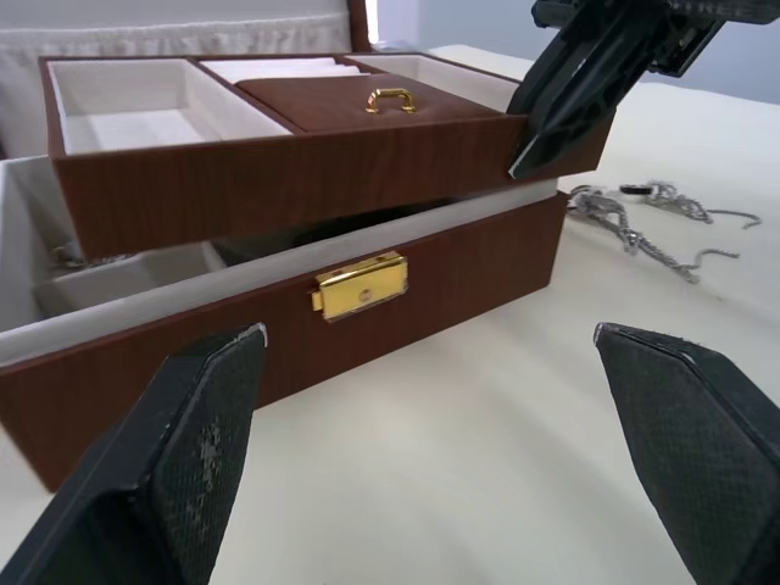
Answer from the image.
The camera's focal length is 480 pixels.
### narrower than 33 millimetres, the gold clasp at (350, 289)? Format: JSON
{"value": true}

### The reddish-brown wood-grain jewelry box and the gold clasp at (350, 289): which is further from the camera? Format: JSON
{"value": "gold clasp"}

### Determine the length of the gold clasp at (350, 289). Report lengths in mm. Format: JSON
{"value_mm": 36}

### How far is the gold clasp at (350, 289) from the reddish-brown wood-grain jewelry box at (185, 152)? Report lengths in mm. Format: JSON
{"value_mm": 67}

